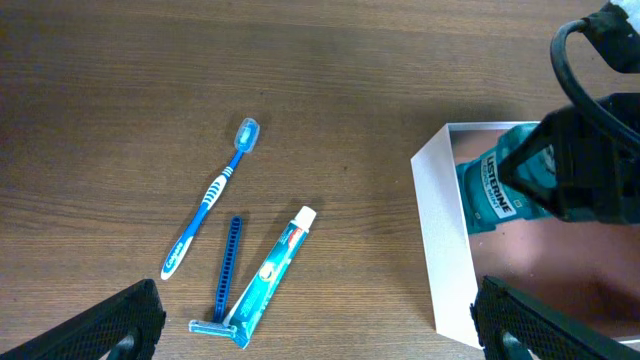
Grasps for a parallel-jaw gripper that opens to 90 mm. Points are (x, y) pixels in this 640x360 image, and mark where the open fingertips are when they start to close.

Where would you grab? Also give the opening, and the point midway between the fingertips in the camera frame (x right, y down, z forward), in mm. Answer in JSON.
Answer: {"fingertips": [[200, 191], [227, 205]], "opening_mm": 33, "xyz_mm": [-114, 19, 347]}

